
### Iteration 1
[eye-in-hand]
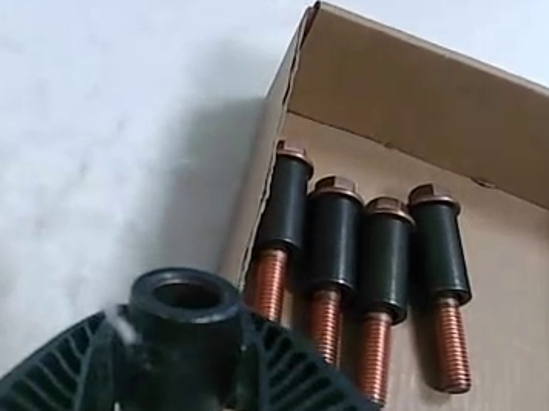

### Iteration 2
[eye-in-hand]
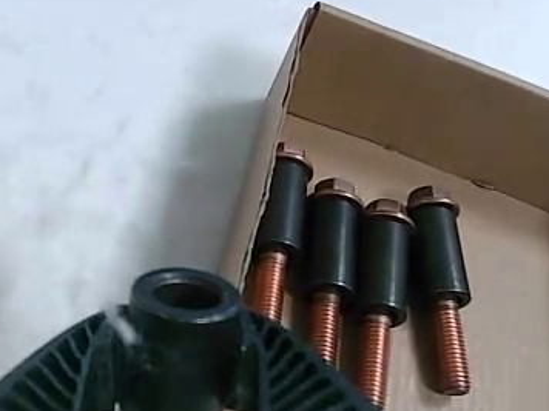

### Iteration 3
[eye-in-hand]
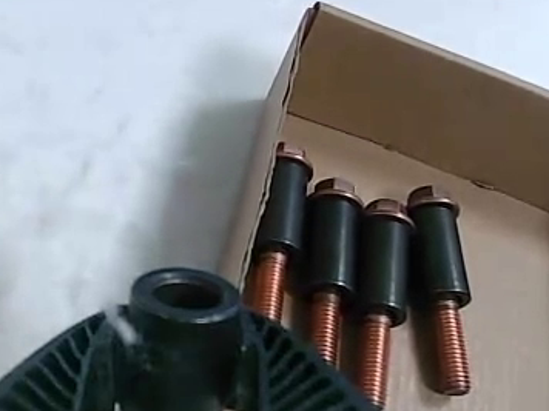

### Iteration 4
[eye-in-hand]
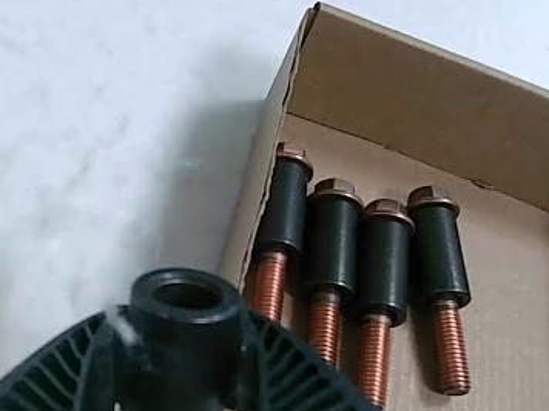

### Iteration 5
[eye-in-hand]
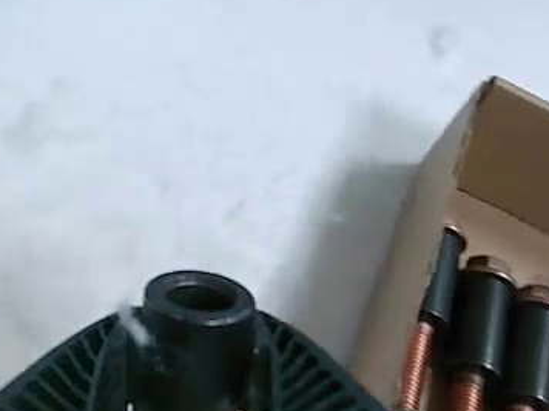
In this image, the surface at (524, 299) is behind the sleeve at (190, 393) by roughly 11.8cm.
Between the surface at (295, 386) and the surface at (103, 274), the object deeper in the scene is the surface at (103, 274).
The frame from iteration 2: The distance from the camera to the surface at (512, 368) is 24.3cm.
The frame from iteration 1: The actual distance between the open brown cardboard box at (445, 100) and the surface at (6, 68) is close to 15.9cm.
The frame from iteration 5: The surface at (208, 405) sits 12.2cm from the camera.
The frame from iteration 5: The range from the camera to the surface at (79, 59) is 26.0cm.
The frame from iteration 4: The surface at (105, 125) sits 24.7cm from the camera.
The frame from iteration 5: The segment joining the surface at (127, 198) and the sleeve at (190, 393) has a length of 12.2cm.
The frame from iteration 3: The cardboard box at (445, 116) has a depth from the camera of 26.5cm.
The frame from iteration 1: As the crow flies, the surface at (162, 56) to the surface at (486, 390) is 17.0cm.
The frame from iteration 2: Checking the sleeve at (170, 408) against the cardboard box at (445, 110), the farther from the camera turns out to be the cardboard box.
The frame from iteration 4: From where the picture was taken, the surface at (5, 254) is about 20.7cm away.
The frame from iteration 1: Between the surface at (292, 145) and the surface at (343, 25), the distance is 4.4cm.
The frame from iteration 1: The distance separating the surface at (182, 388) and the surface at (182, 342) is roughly 1.0cm.
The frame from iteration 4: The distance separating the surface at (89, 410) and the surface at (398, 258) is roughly 14.6cm.
